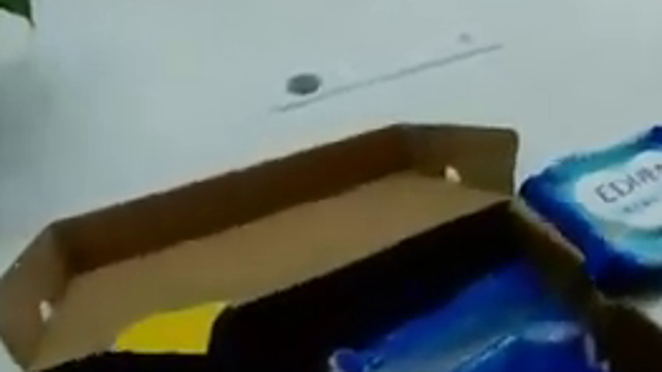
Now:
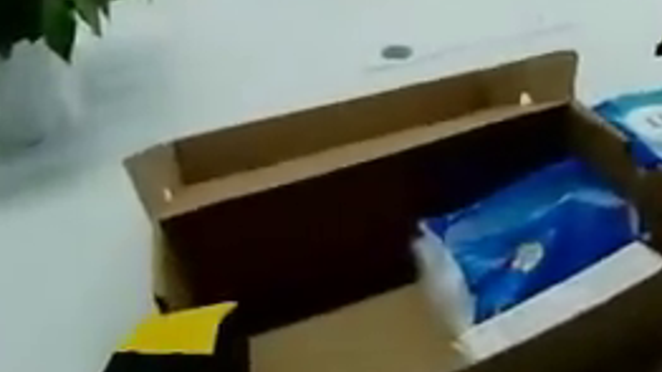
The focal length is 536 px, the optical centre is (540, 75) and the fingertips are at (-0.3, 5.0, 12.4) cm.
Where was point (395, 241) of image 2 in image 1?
[307, 365]
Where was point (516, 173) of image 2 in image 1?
[446, 288]
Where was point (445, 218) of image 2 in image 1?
[364, 359]
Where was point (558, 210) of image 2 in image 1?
[500, 356]
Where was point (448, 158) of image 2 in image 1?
[362, 270]
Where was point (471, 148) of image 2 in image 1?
[390, 259]
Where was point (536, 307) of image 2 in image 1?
out of view
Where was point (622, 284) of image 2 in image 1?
out of view
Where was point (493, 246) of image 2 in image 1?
out of view
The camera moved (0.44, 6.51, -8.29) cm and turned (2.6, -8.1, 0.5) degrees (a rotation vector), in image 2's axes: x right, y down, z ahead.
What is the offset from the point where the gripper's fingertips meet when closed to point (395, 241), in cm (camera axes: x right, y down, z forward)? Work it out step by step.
In image 1: (307, 365)
Lens distortion: too large to triangulate
Depth ≈ 33.0 cm
Right of the camera ≈ -9.5 cm
Down from the camera ≈ 10.8 cm
From the fingertips = (right, down, depth) - fingertips = (-9.5, 10.8, 33.0) - (-0.3, 5.0, 12.4) = (-9.2, 5.8, 20.6) cm
Would closing now pinch that exact spot? no
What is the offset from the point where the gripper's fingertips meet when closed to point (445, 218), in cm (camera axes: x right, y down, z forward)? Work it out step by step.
In image 1: (364, 359)
Lens distortion: too large to triangulate
Depth ≈ 32.4 cm
Right of the camera ≈ -5.9 cm
Down from the camera ≈ 9.0 cm
From the fingertips = (right, down, depth) - fingertips = (-5.9, 9.0, 32.4) - (-0.3, 5.0, 12.4) = (-5.6, 4.0, 20.0) cm
Would closing now pinch that exact spot? no
